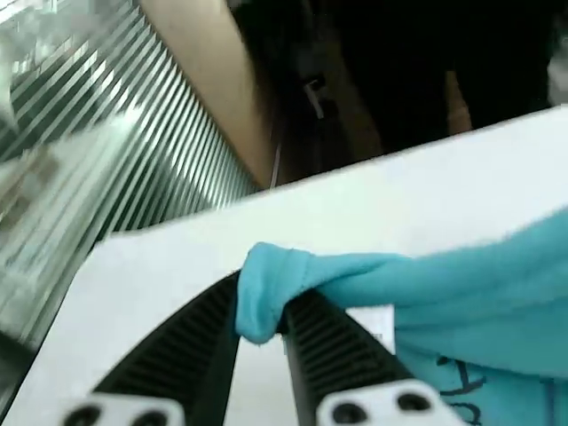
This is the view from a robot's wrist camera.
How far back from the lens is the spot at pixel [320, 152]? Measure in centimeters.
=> 218.9
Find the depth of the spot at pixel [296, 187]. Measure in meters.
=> 0.540
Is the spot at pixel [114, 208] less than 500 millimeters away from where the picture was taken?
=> No.
